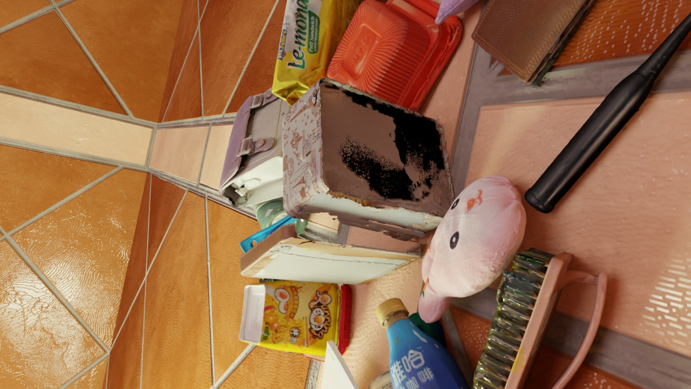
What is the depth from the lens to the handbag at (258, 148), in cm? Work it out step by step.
Opposite edges: (261, 93), (251, 206)
Real size across the line of sight ≈ 18.7 cm
Size in the image = sqrt((261 - 251)^2 + (206 - 93)^2) = 113 px
Focal length ≈ 500 px
Distance = focal length * real size / size in the image = 500 * 18.7 / 113 = 82.7 cm
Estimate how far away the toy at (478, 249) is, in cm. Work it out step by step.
Opposite edges: (512, 183), (424, 321)
Real size across the line of sight ≈ 15.4 cm
Size in the image = sqrt((512 - 424)^2 + (321 - 183)^2) = 164 px
Distance = focal length * real size / size in the image = 500 * 15.4 / 164 = 47.0 cm
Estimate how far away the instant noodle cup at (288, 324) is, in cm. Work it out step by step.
Opposite edges: (241, 319), (350, 319)
Real size across the line of sight ≈ 14.8 cm
Size in the image = 350 - 241 = 109 px
Distance = focal length * real size / size in the image = 500 * 14.8 / 109 = 67.9 cm
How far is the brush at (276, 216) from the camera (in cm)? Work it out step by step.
Opposite edges: (240, 242), (345, 242)
Real size across the line of sight ≈ 14.8 cm
Size in the image = 345 - 240 = 105 px
Distance = focal length * real size / size in the image = 500 * 14.8 / 105 = 70.5 cm
